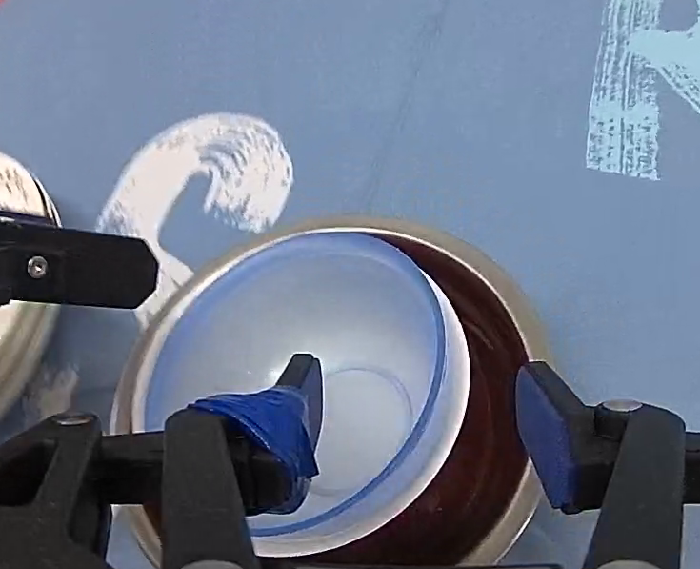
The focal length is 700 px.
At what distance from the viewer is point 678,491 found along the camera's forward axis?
0.072 metres

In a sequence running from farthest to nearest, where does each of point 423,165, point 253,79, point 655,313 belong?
1. point 253,79
2. point 423,165
3. point 655,313

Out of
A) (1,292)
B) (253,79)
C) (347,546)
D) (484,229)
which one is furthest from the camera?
(253,79)

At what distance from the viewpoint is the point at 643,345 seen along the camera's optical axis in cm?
25.0

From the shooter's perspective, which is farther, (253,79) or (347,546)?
(253,79)

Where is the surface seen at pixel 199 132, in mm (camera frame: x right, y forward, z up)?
(-83, 376, 81)

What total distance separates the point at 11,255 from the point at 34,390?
18.3 cm

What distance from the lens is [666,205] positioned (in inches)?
11.04

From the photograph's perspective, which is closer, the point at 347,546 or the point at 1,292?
the point at 1,292

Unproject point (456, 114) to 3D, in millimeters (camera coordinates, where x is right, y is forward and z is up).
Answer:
(52, 338, 83)

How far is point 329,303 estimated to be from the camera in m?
0.246

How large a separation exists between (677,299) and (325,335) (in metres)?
0.136

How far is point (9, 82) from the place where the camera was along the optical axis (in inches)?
18.28

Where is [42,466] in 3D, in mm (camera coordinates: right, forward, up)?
(-41, 86, -25)

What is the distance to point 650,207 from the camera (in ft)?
0.927

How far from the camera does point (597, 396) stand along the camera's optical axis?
24.4 cm

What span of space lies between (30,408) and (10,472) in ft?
0.809

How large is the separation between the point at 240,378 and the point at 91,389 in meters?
0.092

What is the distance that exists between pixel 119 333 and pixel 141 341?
0.245ft

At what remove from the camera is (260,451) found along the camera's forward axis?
10.4 cm

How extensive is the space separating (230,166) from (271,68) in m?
0.076

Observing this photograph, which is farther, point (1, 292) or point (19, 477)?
point (1, 292)

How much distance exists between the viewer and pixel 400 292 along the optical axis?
223 mm
